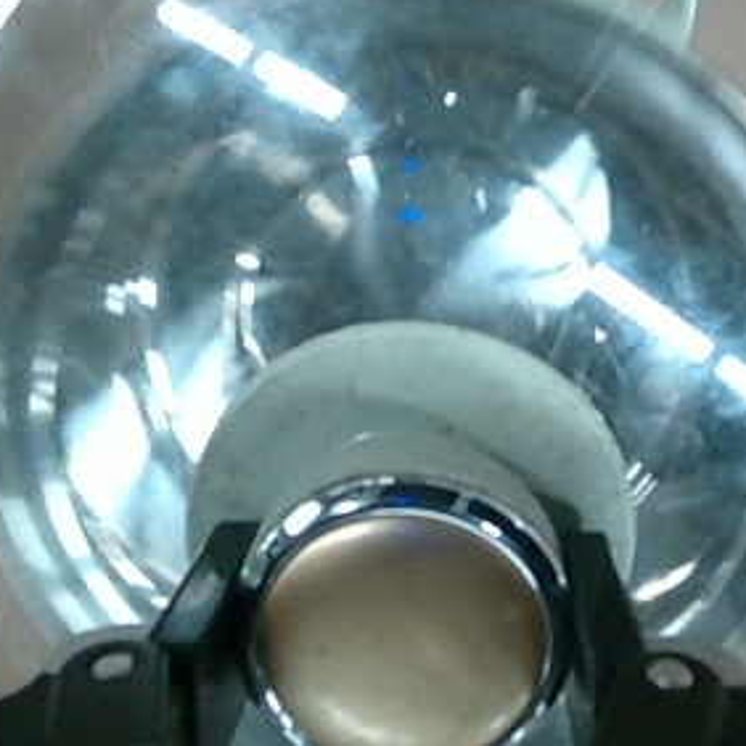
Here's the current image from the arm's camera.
The tan knob near (400, 630) width in mm? Tell me briefly. The tan knob near (400, 630) is roughly 36 millimeters across.
